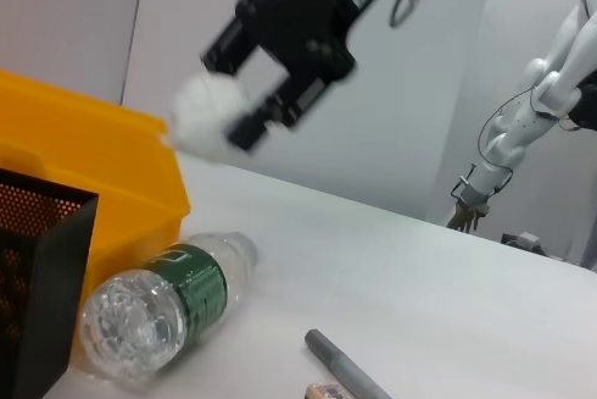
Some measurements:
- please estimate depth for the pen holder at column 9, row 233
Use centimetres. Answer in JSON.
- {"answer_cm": 34.6}
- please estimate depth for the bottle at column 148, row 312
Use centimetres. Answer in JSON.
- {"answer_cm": 42.5}
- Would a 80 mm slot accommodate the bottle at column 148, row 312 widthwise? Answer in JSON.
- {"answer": true}
